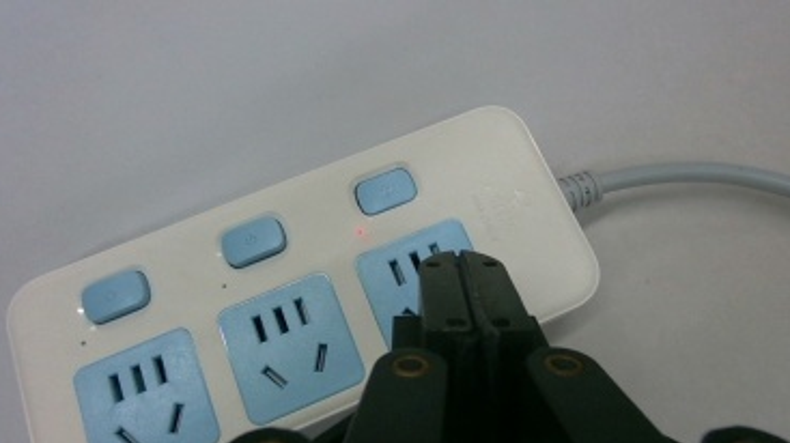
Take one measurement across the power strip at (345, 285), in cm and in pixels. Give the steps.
True size ≈ 16.5 cm
Endpoints: (26, 413), (563, 198)
Size in the image = sqrt((563 - 26)^2 + (413 - 198)^2) = 578 px
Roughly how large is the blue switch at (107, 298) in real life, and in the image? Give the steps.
True size ≈ 1.8 cm
Endpoints: (84, 306), (147, 285)
Size in the image = sqrt((147 - 84)^2 + (306 - 285)^2) = 66 px
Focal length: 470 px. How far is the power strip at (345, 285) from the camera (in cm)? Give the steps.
Distance = focal length * true size / size in the image = 470 * 16.5 / 578 = 13.4 cm
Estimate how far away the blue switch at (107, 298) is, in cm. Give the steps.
Distance = focal length * true size / size in the image = 470 * 1.8 / 66 = 12.8 cm
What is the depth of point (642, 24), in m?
0.194
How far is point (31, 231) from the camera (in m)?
0.170
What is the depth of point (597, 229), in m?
0.172
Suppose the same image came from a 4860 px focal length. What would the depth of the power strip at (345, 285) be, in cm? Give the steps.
Distance = focal length * true size / size in the image = 4860 * 16.5 / 578 = 138.7 cm
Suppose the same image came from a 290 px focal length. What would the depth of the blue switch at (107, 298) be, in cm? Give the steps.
Distance = focal length * true size / size in the image = 290 * 1.8 / 66 = 7.9 cm
